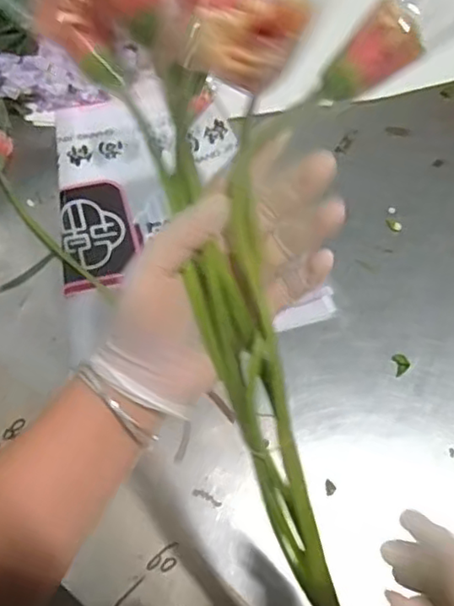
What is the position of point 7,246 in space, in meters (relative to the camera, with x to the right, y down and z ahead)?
(-0.255, -0.064, 0.739)

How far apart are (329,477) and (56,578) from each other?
36.7cm

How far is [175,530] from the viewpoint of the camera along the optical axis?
0.614 meters

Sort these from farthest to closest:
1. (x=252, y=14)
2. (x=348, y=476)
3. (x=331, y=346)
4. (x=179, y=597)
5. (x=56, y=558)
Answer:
(x=331, y=346), (x=348, y=476), (x=179, y=597), (x=56, y=558), (x=252, y=14)

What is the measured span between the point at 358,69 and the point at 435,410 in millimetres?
459

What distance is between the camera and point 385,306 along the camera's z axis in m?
0.739

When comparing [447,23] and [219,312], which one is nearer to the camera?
[219,312]

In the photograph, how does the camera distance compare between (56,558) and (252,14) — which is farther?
(56,558)

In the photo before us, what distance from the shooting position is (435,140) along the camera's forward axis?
0.830 metres

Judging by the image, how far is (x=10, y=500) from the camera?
332 millimetres

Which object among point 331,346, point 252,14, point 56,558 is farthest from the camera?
point 331,346

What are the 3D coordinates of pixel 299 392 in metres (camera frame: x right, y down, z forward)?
(0.079, 0.100, 0.694)

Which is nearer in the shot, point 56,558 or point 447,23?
point 56,558

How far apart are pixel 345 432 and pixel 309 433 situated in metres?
0.039

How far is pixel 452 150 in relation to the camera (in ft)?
2.706

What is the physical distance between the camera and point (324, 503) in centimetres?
63.3

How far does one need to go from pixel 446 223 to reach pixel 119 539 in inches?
20.51

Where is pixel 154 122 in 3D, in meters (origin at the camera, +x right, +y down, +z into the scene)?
(-0.092, -0.223, 0.813)

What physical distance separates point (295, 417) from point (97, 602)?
27.6 cm

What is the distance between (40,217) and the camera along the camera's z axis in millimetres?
754

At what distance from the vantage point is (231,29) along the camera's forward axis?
0.267m

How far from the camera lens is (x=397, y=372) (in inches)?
27.39

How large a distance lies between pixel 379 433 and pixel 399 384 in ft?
0.199
